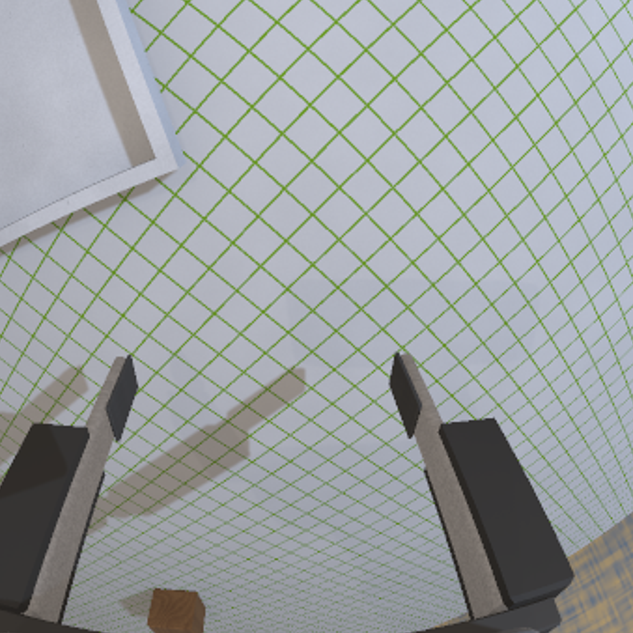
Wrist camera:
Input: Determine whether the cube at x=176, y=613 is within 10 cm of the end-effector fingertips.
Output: no
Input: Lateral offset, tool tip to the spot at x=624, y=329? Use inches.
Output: About 6 in right, I think.
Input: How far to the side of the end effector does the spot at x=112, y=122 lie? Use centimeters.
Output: About 4 cm left, I think.
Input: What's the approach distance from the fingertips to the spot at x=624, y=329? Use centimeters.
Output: The spot at x=624, y=329 is 2 cm ahead.
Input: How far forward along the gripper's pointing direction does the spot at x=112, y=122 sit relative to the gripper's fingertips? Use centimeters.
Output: I'd say 3 cm.
